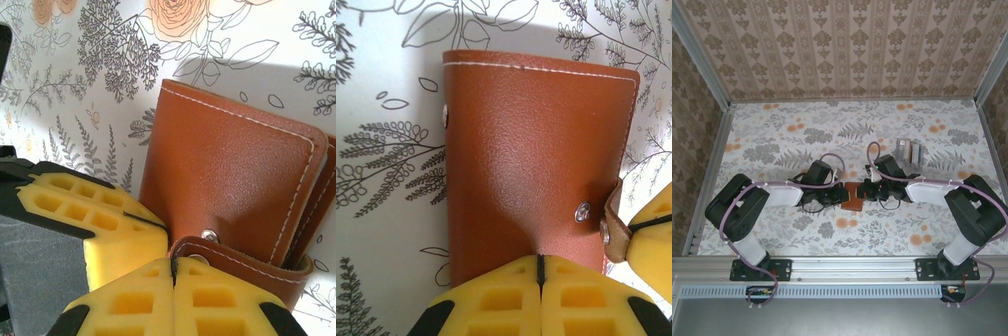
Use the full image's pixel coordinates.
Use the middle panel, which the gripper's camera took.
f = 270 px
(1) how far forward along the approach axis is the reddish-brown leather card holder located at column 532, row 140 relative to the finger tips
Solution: 0.2 inches.
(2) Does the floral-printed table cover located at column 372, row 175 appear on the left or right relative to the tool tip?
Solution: Left.
